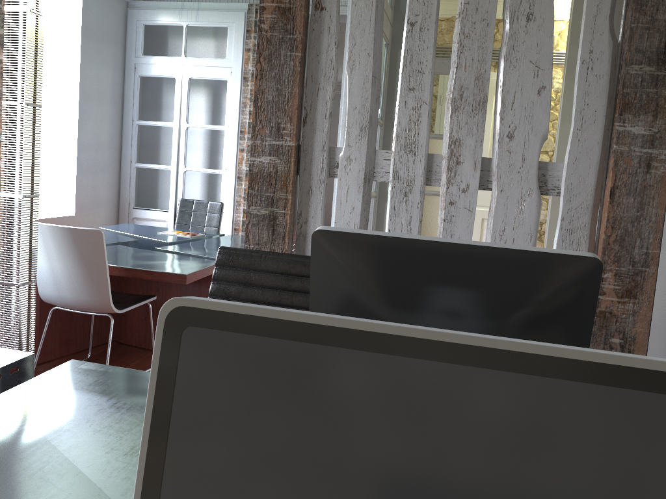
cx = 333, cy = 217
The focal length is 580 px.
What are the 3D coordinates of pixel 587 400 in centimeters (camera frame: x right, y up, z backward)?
(17, -12, -38)

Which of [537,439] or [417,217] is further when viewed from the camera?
[417,217]

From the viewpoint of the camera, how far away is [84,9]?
5135 mm

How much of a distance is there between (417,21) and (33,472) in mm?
1769

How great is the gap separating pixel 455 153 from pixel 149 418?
5.82 feet

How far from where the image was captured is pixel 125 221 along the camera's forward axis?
5.92 meters

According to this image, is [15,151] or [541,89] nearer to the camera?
[541,89]

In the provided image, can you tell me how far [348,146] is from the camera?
2157 millimetres

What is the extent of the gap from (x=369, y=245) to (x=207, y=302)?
0.57m

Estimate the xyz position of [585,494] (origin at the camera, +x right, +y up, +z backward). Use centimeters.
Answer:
(17, -18, -38)

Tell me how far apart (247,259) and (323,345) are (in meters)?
1.52

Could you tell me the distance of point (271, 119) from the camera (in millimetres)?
2166

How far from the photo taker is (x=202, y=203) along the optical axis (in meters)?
5.13

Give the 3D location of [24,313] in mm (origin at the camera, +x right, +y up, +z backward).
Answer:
(-1383, -431, -2580)

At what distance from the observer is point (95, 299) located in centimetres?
299

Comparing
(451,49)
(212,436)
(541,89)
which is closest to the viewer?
(212,436)

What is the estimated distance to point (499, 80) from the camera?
2.03 m

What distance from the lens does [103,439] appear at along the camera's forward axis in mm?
1179

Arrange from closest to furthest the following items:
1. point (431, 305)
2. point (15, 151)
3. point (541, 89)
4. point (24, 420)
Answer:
1. point (431, 305)
2. point (24, 420)
3. point (541, 89)
4. point (15, 151)

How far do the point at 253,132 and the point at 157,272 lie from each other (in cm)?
140

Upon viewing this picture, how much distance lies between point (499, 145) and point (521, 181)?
0.15 meters

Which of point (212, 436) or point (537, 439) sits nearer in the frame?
point (537, 439)

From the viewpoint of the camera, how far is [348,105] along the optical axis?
2145 millimetres
